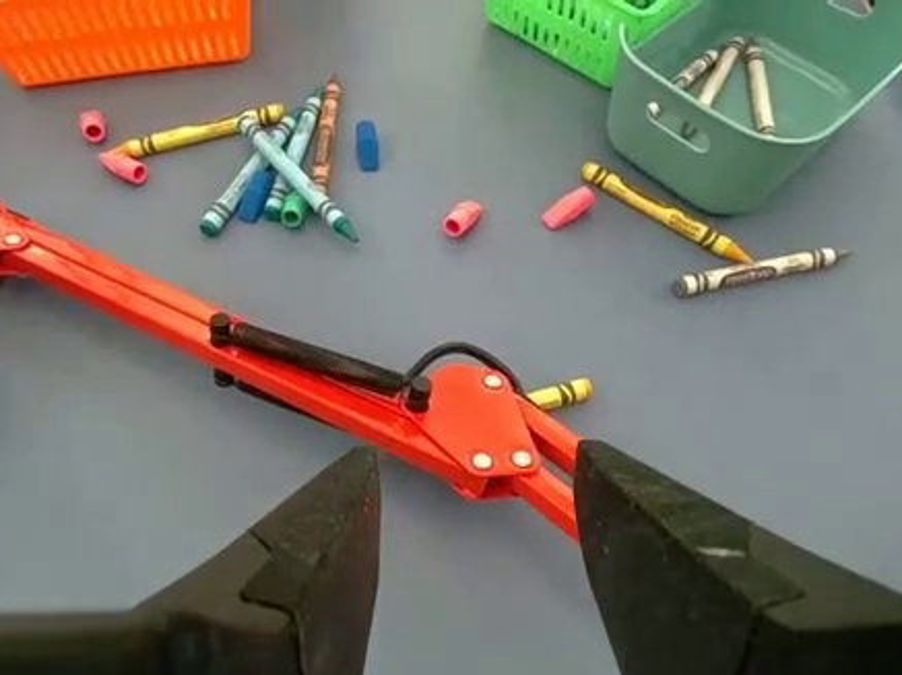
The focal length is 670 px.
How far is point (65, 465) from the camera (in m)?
0.261
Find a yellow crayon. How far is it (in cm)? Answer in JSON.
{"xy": [599, 176], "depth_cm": 33.1}
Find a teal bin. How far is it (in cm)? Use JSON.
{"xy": [836, 50], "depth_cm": 36.2}
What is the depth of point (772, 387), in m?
0.285
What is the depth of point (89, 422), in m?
0.270
